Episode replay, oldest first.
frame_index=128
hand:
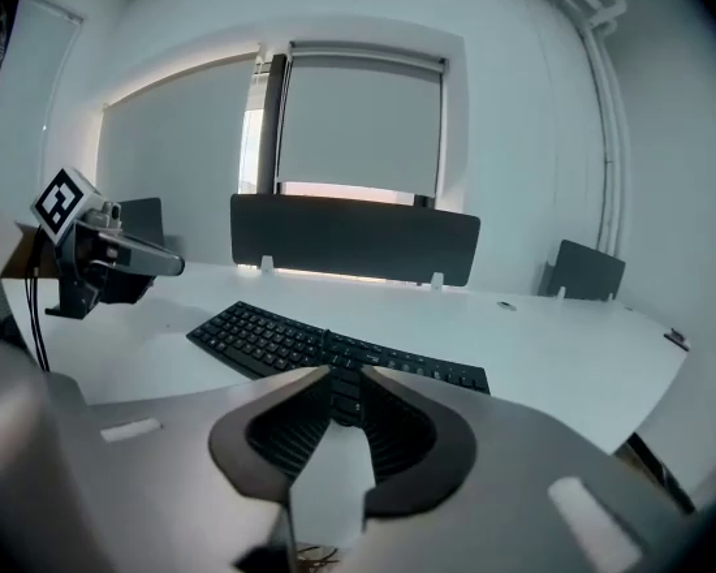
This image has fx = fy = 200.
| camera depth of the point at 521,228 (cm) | 65 |
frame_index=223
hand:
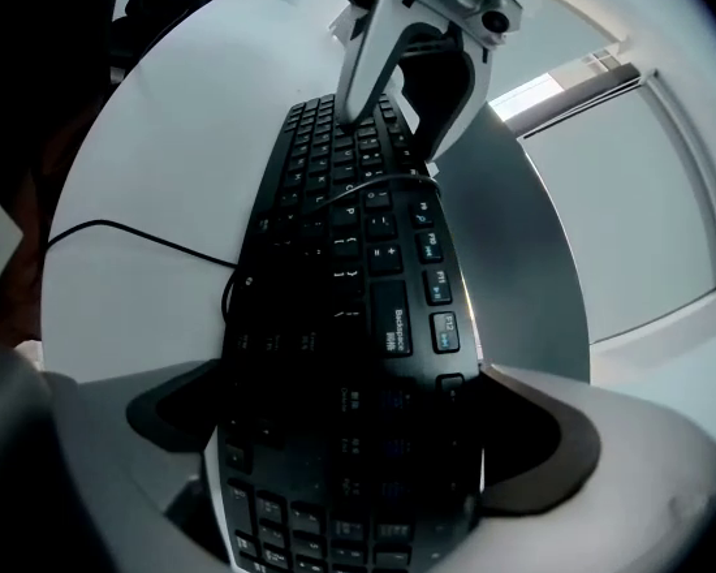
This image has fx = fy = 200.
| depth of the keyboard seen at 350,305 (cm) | 10 |
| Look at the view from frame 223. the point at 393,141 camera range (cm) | 12 |
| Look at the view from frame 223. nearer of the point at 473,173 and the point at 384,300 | point at 384,300 |
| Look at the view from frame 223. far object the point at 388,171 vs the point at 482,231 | point at 482,231 |
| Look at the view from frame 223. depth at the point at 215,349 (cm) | 9 |
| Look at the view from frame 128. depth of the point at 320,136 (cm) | 67 |
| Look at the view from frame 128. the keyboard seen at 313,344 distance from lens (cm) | 28 |
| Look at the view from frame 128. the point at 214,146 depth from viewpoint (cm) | 59 |
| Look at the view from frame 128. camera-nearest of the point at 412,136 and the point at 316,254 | point at 316,254 |
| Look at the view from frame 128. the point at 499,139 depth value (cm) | 53 |
